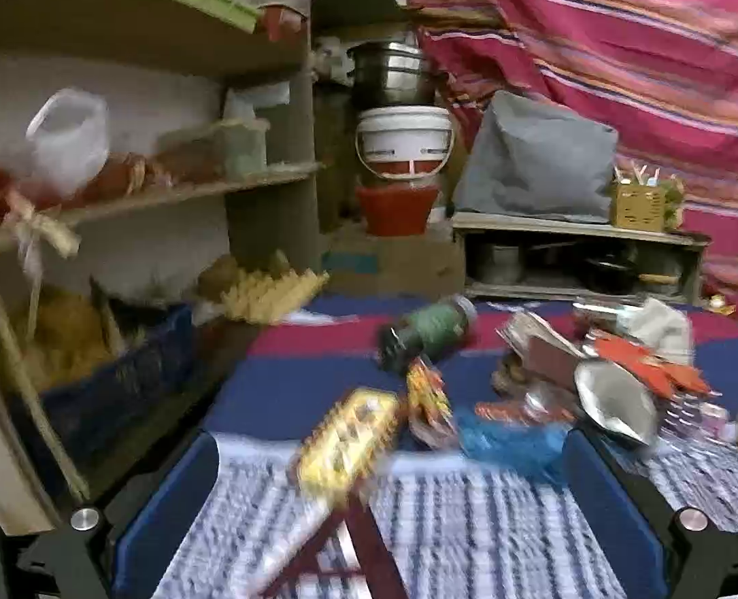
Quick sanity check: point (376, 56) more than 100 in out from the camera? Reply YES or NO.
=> NO.
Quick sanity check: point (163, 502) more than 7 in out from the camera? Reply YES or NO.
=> NO.
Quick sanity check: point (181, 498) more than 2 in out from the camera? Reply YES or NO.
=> YES.
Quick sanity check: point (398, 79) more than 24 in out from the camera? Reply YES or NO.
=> YES.
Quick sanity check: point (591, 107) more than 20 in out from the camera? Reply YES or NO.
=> YES.
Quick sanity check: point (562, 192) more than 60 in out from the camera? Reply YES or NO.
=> NO.
